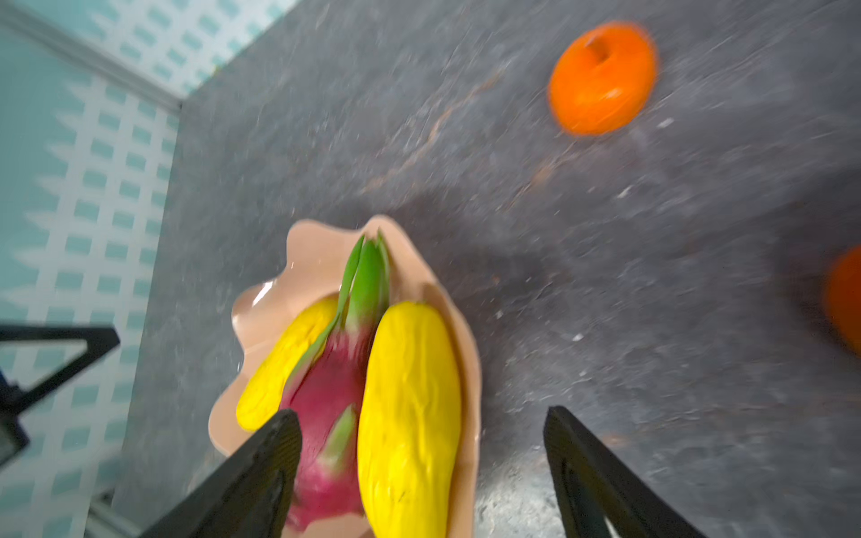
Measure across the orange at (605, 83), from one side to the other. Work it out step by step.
Physical size: about 6.1 cm
Edge pixels: (578, 38), (629, 121)
Size in the image = sqrt((629 - 578)^2 + (121 - 38)^2) = 97 px
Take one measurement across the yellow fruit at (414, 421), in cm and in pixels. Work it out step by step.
Physical size: about 5.5 cm
Edge pixels: (359, 416), (460, 426)
Size in the image = sqrt((460 - 359)^2 + (426 - 416)^2) = 101 px
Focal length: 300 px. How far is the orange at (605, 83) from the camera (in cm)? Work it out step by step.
Distance from the camera = focal length * physical size / size in the image = 300 * 6.1 / 97 = 18.9 cm
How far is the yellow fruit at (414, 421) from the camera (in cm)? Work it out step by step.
Distance from the camera = focal length * physical size / size in the image = 300 * 5.5 / 101 = 16.3 cm
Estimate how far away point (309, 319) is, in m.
0.25
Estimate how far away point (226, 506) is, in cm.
6.2
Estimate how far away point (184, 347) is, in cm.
44.9
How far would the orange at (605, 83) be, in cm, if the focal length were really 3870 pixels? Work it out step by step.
Distance from the camera = focal length * physical size / size in the image = 3870 * 6.1 / 97 = 243.4 cm
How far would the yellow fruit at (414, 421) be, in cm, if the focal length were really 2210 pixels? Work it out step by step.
Distance from the camera = focal length * physical size / size in the image = 2210 * 5.5 / 101 = 120.3 cm
